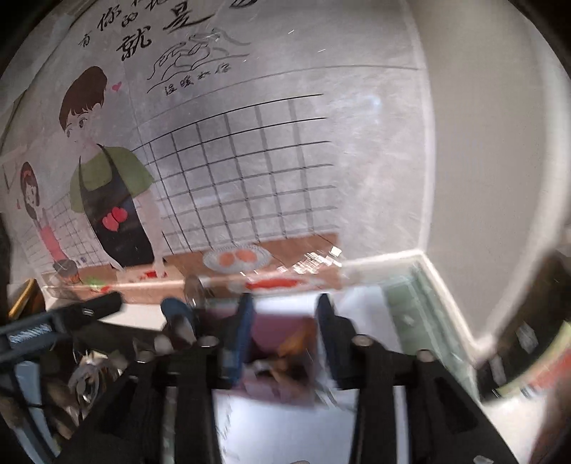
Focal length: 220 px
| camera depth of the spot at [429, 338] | 0.237 meters. |
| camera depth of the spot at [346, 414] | 0.194 meters. |
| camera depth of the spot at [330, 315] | 0.097 meters. |
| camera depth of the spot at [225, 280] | 0.372 meters. |
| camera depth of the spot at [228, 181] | 0.282 meters. |
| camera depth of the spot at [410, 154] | 0.245 meters. |
